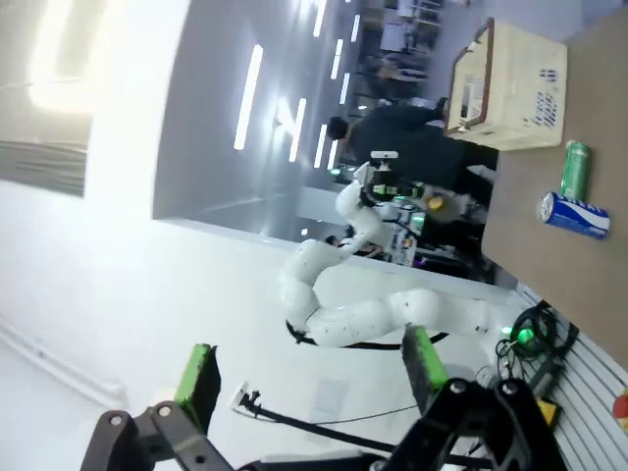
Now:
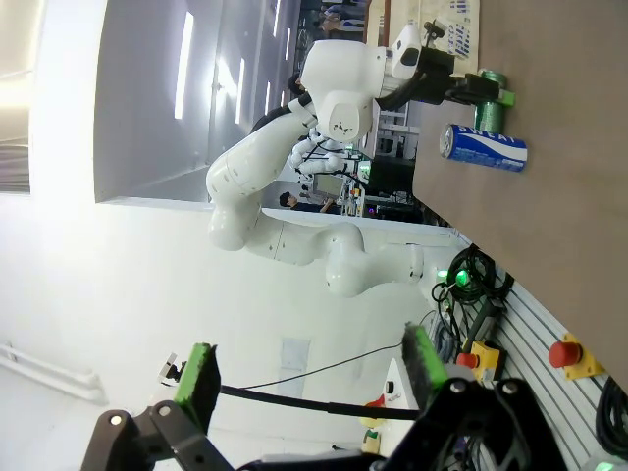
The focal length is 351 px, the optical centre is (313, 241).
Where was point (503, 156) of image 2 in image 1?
[590, 224]
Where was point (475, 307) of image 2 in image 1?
[533, 365]
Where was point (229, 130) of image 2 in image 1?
[283, 168]
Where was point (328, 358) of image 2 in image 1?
[363, 404]
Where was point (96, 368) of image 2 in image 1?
[124, 380]
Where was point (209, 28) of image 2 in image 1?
[275, 64]
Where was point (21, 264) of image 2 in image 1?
[62, 267]
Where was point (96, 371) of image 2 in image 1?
[124, 383]
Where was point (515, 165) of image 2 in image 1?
[599, 233]
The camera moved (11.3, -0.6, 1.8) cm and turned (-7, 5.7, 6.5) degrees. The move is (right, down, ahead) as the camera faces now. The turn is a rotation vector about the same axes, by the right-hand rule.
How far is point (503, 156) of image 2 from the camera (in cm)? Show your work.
In image 1: (590, 224)
Lens distortion: too large to triangulate
Depth by eye ≈ 45.8 cm
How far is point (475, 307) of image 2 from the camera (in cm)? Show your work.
In image 1: (533, 365)
Lens distortion: too large to triangulate
Depth by eye ≈ 82.8 cm
